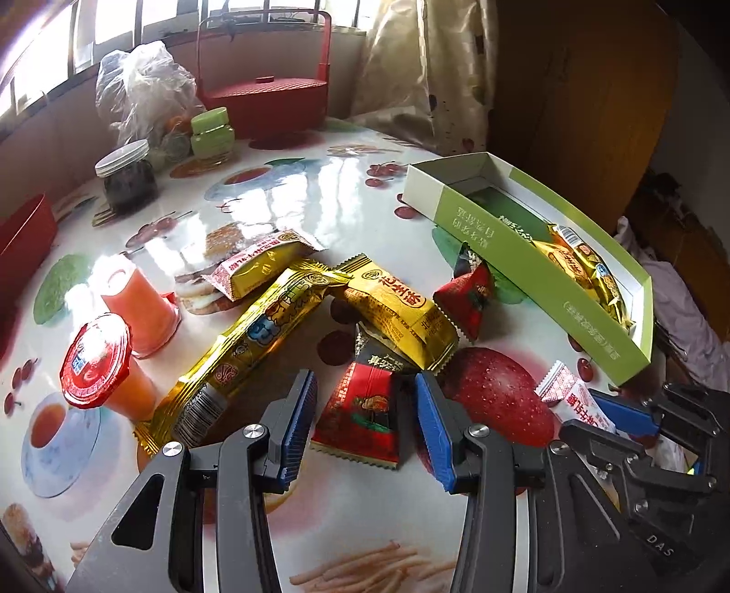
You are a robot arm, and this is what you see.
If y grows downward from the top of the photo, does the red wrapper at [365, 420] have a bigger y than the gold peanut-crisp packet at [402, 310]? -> yes
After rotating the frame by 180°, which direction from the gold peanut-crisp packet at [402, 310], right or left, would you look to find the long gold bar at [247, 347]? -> right
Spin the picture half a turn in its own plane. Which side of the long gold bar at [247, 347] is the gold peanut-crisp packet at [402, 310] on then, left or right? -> left
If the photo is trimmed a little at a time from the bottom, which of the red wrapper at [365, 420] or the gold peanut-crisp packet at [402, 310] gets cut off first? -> the red wrapper
